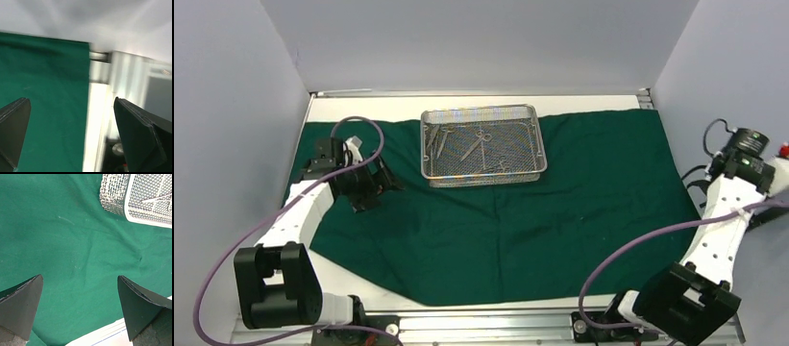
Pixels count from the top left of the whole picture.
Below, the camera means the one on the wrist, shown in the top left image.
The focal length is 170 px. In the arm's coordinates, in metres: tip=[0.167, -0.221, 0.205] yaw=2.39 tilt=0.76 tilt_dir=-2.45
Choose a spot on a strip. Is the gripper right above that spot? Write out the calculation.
Strip: pixel (96, 118)
Going straight down, the gripper lands at: (58, 75)
Error right in the image ~ 0.085 m
Error up in the image ~ -0.095 m
Image right, in the arm's axes = (cos(yaw), sin(yaw)) = (cos(2.39), sin(2.39)) = (-0.731, 0.683)
Image up, in the arm's axes = (-sin(yaw), cos(yaw)) = (-0.683, -0.731)
Move = error right * image right + error up * image up = 0.085 * (-0.731, 0.683) + (-0.095) * (-0.683, -0.731) = (0.003, 0.128) m
New position = tip + move = (0.167, -0.221) + (0.003, 0.128) = (0.170, -0.093) m
Length of the move = sqrt(0.003**2 + 0.128**2) = 0.128 m
Lined up (within 0.02 m)? 0.128 >= 0.02, so no
